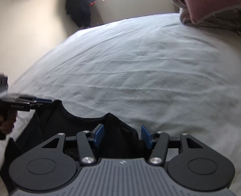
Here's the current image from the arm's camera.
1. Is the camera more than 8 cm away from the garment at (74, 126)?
Yep
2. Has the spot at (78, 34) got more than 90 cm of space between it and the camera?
Yep
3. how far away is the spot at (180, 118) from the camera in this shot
14.9 cm
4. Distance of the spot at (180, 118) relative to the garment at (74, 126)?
16.7 cm
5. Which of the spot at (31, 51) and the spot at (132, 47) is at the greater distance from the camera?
The spot at (31, 51)
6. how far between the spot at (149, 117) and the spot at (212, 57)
23.4 cm
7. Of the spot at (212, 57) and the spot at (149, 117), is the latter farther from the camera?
Nope
